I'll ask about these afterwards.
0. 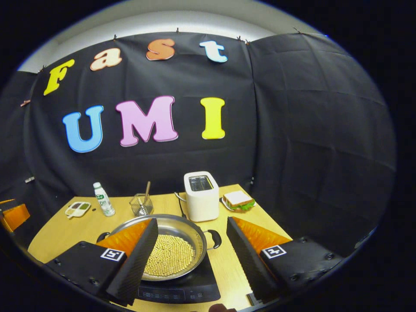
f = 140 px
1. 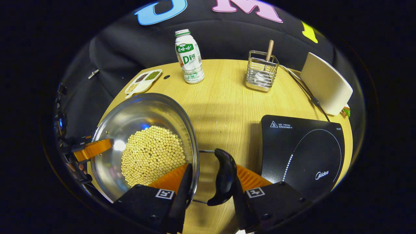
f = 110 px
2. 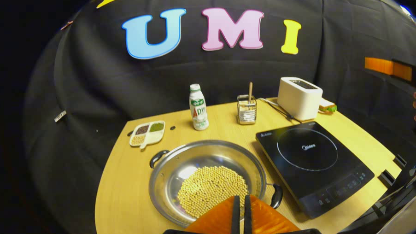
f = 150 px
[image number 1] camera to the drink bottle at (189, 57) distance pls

228 mm

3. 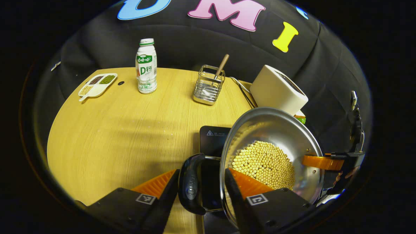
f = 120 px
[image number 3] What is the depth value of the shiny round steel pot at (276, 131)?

242 mm

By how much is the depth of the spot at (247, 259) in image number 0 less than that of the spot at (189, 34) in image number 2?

570 mm

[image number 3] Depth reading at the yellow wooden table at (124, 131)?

218 mm

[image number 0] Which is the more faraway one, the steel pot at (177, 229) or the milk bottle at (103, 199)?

The milk bottle

